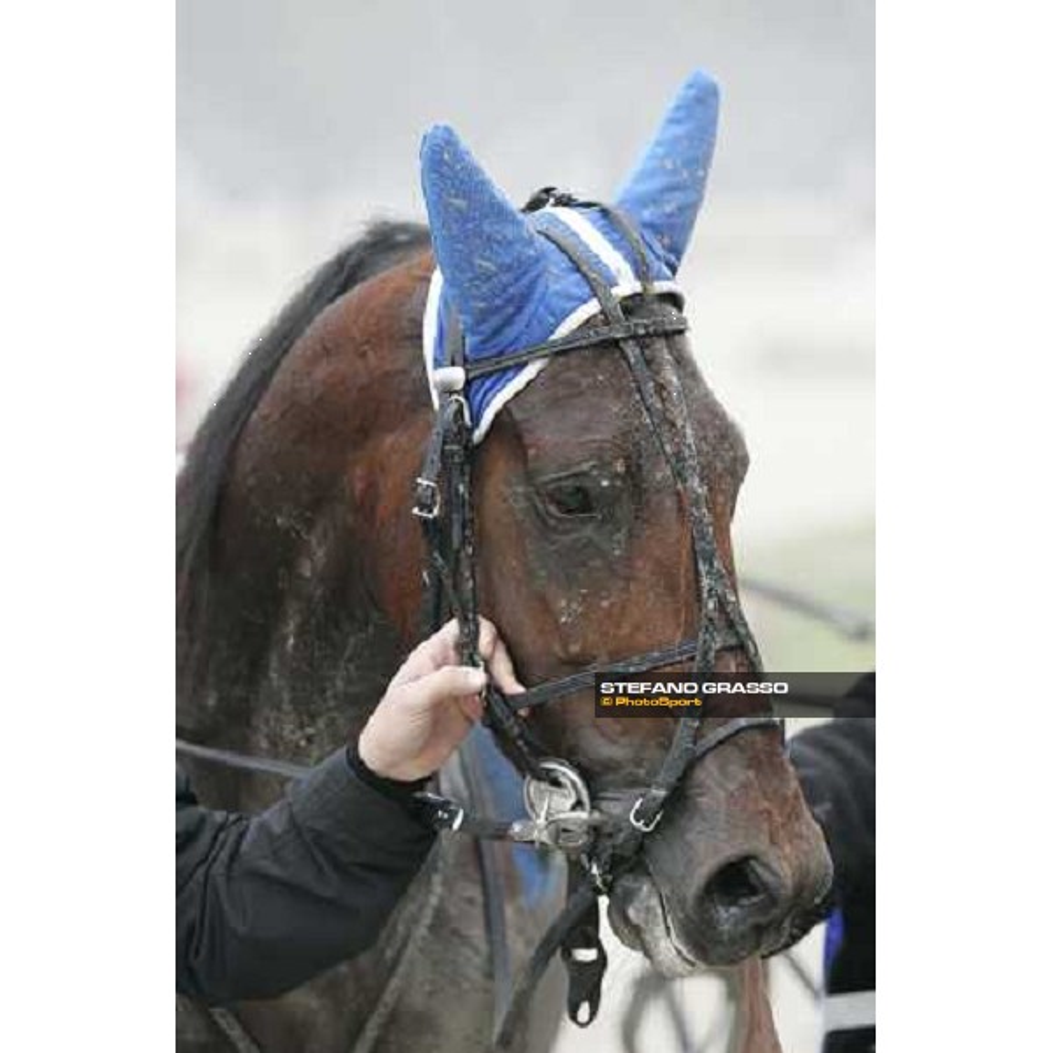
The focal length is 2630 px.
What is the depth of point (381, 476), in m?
2.101
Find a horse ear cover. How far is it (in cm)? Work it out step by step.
Pixel: (530, 265)
Edge pixels: (425, 332), (713, 136)
Size in pixels = √((713 - 425)² + (332 - 136)²) = 348 px
Real size ≈ 25.8 cm
Distance from the camera = focal length × real size / size in pixels = 2630 × 25.8 / 348 = 195.0 cm
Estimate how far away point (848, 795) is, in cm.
250.8
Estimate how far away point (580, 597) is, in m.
1.900
